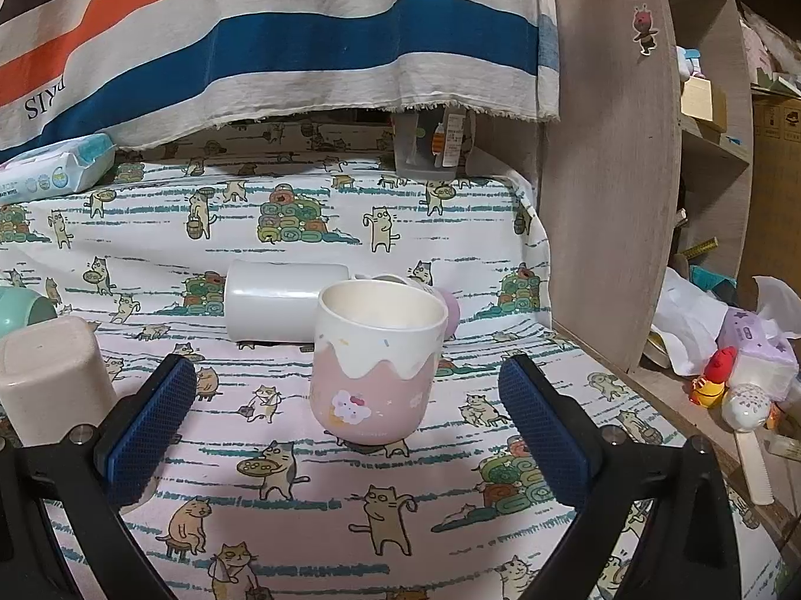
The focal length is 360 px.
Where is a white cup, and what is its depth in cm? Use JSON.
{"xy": [271, 302], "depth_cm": 31.1}
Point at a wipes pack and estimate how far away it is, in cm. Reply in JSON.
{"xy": [71, 166], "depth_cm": 33.0}
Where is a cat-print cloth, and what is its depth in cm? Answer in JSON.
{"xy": [268, 518], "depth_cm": 15.6}
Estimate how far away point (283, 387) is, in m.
0.28
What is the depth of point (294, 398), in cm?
26.4
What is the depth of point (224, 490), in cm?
17.1
